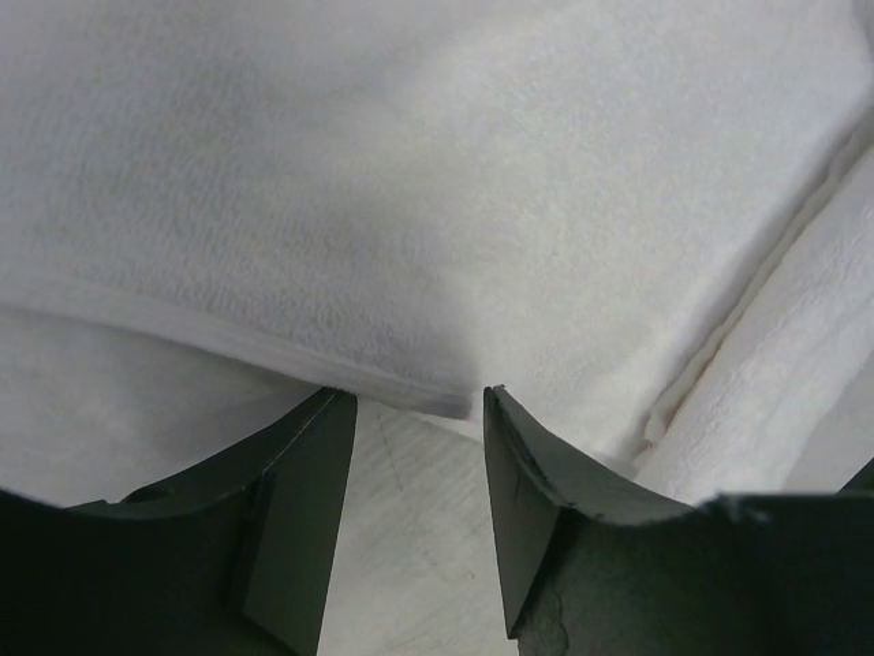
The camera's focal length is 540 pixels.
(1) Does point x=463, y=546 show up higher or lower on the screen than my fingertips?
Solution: lower
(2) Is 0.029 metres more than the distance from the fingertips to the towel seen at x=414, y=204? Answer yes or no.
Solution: no
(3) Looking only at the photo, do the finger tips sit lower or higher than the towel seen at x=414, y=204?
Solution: lower
